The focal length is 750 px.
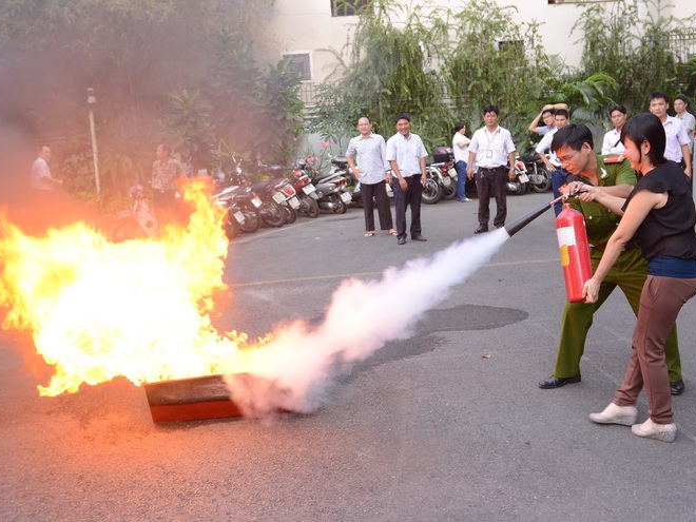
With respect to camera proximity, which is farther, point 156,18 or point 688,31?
point 688,31

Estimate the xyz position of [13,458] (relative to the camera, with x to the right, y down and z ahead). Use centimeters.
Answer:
(-197, 116, 439)

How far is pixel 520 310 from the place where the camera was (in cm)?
718

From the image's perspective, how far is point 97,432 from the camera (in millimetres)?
4712

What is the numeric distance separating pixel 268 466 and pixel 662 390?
86.4 inches

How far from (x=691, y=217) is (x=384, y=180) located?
831cm

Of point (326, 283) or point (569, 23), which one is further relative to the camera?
point (569, 23)

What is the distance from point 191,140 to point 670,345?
16065 millimetres

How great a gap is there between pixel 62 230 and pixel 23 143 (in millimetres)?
16012

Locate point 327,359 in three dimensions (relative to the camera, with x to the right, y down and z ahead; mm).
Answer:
(-153, 729, 5558)

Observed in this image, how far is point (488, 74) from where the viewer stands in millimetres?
22671

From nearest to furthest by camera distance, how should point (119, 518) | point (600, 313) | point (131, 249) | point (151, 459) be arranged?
point (119, 518) → point (151, 459) → point (131, 249) → point (600, 313)

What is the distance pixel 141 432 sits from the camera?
466 cm

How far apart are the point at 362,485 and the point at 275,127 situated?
1733cm

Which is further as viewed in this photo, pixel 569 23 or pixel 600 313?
pixel 569 23

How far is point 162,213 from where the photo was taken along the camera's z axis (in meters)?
12.7

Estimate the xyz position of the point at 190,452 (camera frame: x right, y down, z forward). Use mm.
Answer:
(-910, 1107, 4306)

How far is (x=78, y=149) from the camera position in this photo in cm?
2051

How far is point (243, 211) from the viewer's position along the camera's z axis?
1436 centimetres

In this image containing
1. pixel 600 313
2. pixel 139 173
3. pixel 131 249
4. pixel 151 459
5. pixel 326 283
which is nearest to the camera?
pixel 151 459

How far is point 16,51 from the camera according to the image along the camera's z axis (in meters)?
18.8

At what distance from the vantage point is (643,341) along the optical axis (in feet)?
13.5

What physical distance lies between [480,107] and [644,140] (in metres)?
19.5
